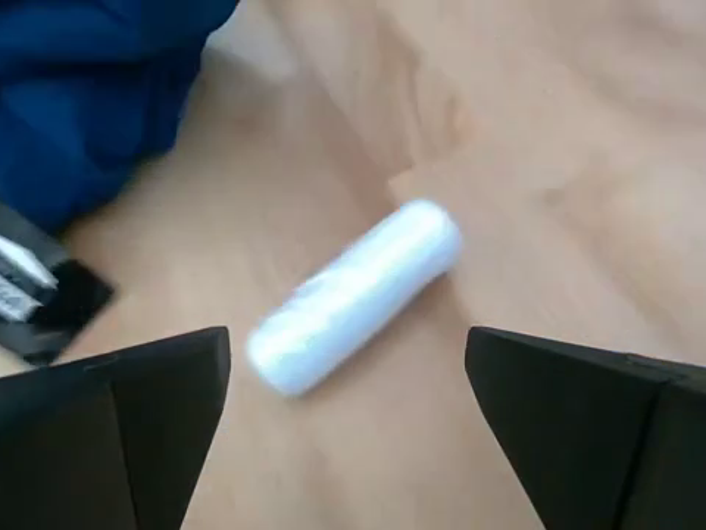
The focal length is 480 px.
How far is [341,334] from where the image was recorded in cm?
14.6

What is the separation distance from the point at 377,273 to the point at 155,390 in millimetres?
90

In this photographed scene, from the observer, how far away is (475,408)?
0.148m

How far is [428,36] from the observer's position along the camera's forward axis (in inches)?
8.78

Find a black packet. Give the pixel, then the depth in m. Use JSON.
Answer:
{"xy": [12, 280], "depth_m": 0.167}

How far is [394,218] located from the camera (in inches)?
6.19

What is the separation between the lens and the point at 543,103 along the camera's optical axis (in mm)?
196

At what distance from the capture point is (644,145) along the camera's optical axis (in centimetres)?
18.1

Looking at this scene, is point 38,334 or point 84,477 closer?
point 84,477

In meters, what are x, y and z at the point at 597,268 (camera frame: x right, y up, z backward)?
(0.080, -0.001, -0.163)

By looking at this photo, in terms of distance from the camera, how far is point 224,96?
224 mm

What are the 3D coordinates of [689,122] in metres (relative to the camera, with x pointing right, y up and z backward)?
(0.121, 0.051, -0.183)

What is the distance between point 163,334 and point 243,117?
10.6 cm

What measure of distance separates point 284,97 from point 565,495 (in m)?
0.191

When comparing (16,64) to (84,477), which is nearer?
(84,477)

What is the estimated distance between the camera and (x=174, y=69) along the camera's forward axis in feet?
0.668

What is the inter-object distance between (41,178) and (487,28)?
0.200 meters
